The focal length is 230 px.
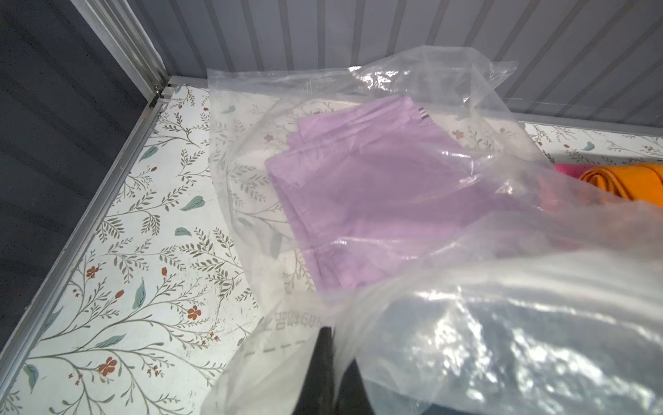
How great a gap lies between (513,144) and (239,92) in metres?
0.467

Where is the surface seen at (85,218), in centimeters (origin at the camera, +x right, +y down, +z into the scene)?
(-38.1, 1.8, 35.9)

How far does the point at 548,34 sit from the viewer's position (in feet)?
1.082

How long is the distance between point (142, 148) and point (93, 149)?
3.34 inches

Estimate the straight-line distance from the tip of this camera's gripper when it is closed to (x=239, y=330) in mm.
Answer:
210

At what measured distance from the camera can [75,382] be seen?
0.237 meters

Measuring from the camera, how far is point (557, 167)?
0.358 m

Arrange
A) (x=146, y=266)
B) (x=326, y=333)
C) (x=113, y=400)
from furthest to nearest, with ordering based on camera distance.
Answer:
(x=146, y=266)
(x=113, y=400)
(x=326, y=333)

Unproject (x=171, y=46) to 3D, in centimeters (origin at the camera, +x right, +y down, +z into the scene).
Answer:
(-28.1, -26.4, 40.9)

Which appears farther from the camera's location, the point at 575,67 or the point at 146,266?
the point at 575,67

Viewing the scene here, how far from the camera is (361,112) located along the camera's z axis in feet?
1.218

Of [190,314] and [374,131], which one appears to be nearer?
[190,314]

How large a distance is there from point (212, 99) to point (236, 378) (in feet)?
1.286

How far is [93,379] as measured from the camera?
23.8 cm

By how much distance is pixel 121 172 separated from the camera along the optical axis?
343mm

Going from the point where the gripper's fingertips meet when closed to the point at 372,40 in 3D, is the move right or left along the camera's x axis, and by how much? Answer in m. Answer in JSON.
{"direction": "right", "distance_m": 0.065}

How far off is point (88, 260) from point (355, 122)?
0.393 meters

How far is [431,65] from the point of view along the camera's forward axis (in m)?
0.378

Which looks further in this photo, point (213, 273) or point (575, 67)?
point (575, 67)

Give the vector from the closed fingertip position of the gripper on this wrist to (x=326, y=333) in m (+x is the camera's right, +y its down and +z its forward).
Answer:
(-0.002, -0.006, -0.008)

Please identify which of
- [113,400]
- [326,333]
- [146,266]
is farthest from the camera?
[146,266]

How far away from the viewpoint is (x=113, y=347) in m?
0.250

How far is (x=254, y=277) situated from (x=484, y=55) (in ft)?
1.502

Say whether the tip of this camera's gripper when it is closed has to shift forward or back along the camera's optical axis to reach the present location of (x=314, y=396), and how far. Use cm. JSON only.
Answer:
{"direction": "back", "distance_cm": 3.3}

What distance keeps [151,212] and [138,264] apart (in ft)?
0.220

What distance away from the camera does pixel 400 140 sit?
0.344 meters

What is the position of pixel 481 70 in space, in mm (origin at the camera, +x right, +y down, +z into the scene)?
(247, -209, 379)
